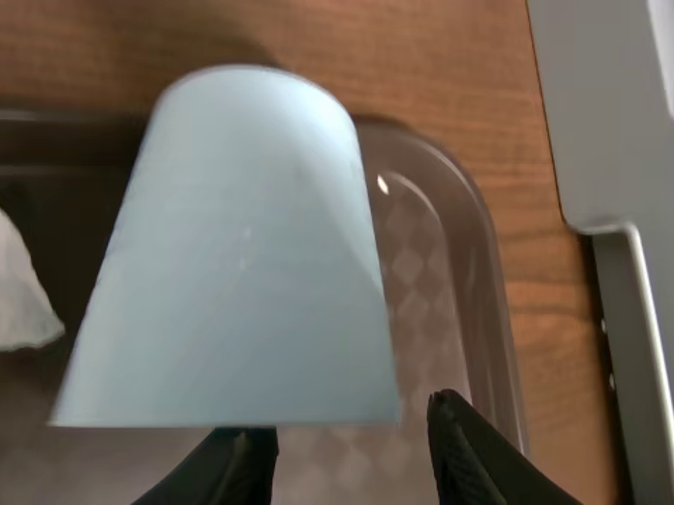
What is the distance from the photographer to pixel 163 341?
78 millimetres

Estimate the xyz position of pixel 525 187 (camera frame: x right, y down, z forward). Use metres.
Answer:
(0.094, -0.032, 0.224)

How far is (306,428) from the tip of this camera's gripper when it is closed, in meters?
0.070

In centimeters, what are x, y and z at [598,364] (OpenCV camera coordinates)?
(13.5, 5.8, 22.8)

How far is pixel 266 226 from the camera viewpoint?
89 mm

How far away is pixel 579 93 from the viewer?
222mm

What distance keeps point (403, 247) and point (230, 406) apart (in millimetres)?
123

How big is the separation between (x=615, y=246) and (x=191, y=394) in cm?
21.4

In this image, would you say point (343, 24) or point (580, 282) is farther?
point (580, 282)

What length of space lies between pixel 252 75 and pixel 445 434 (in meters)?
0.090

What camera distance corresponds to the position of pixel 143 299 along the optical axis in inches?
3.26

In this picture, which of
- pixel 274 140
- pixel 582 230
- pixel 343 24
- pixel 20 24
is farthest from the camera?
pixel 582 230

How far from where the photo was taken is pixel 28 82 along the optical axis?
5.53 inches

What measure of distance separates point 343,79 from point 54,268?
0.412 ft

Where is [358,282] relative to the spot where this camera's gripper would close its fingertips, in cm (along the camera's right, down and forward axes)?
(0.2, -2.8, -0.2)

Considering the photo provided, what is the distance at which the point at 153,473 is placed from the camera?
5.41 inches

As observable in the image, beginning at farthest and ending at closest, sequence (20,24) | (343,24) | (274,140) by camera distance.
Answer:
(343,24), (20,24), (274,140)

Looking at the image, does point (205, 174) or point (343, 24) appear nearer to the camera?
point (205, 174)

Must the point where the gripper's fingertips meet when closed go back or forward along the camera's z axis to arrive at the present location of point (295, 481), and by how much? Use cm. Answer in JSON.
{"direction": "forward", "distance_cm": 5.9}

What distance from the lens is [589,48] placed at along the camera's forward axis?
0.708 feet

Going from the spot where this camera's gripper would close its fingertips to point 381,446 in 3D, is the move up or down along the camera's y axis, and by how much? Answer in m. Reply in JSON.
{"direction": "down", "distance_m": 0.039}

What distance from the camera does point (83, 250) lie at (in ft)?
0.455

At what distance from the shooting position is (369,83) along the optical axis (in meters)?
0.193

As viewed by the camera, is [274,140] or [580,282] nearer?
[274,140]

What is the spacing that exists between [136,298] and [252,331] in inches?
0.89

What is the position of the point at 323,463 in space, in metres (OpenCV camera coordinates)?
(-0.005, 0.074, 0.159)

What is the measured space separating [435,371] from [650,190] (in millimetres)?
124
